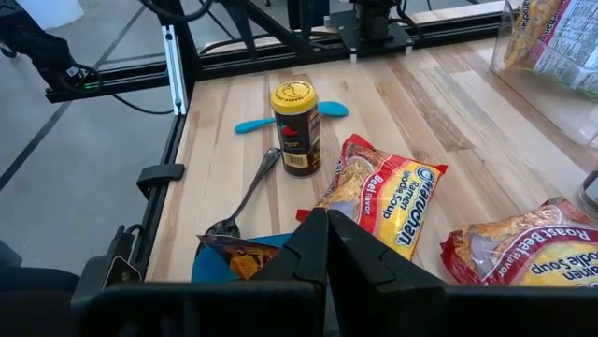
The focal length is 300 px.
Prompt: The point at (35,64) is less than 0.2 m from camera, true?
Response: No

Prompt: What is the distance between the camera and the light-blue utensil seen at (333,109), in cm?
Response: 46.2 cm

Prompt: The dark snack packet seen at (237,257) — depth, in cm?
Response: 22.4 cm

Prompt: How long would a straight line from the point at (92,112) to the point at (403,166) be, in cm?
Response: 246.2 cm

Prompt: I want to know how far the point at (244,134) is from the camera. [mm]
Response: 458 mm

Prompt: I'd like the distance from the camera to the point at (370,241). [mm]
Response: 77 mm

